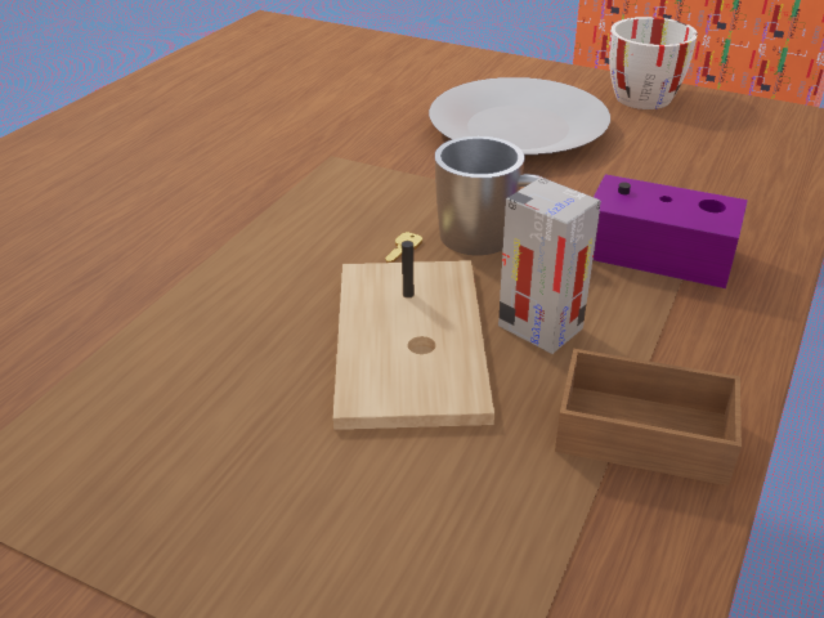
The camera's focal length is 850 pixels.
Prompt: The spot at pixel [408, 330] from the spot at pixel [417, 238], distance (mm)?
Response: 136 millimeters.

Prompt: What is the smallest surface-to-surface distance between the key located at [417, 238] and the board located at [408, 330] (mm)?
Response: 13 millimeters.

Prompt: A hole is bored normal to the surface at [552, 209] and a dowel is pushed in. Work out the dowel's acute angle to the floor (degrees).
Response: 89°.

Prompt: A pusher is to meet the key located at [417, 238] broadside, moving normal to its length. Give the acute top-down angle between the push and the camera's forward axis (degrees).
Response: 60°.

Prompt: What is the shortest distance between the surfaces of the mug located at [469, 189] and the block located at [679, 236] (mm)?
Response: 21 millimeters.

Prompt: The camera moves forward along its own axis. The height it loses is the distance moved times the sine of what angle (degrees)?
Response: 37°.

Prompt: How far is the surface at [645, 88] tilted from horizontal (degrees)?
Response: 76°.

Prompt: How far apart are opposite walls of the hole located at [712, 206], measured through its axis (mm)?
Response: 22 millimeters.

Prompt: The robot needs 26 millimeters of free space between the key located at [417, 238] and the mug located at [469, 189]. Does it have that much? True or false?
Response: False.

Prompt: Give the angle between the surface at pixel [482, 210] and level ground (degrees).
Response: 87°.

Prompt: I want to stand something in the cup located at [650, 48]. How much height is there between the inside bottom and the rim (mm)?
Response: 72 millimeters.

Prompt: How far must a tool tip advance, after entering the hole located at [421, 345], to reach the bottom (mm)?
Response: 9 millimeters.

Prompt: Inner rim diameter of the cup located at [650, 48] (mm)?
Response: 85 millimeters.

